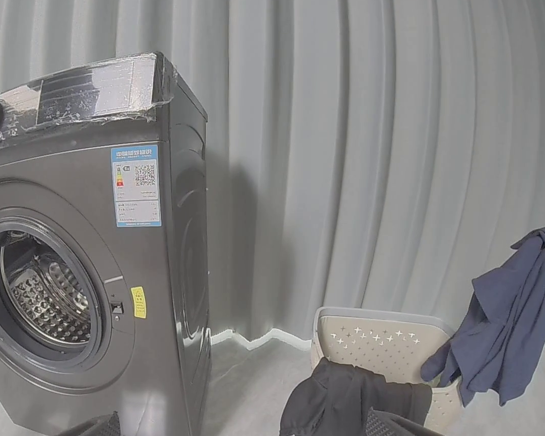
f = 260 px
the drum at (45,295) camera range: 23.6 in.
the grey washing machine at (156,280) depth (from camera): 14.2 in.
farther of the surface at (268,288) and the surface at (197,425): The surface at (268,288).
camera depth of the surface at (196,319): 21.3 in.
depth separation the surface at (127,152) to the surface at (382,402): 2.3 in.
